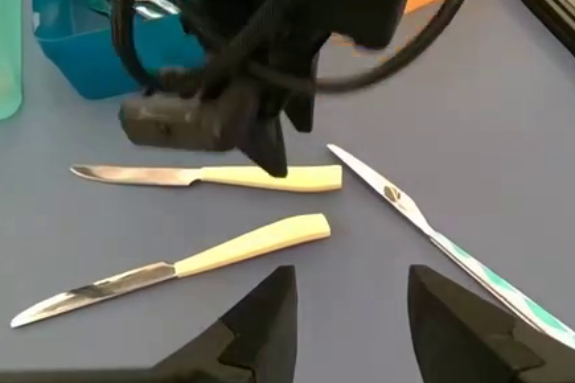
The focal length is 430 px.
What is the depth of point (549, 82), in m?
0.397
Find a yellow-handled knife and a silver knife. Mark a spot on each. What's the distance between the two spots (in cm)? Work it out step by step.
Yellow-handled knife: at (308, 178), depth ≈ 32.5 cm
Silver knife: at (300, 229), depth ≈ 30.1 cm
Difference across the image ≈ 3.8 cm
Depth difference = 32.5 - 30.1 = 2.4 cm
Straight-line distance = √(difference across the image² + depth difference²) = √(3.8² + 2.4²) = 4.5 cm
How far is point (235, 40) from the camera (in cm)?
18.5
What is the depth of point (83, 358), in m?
0.265
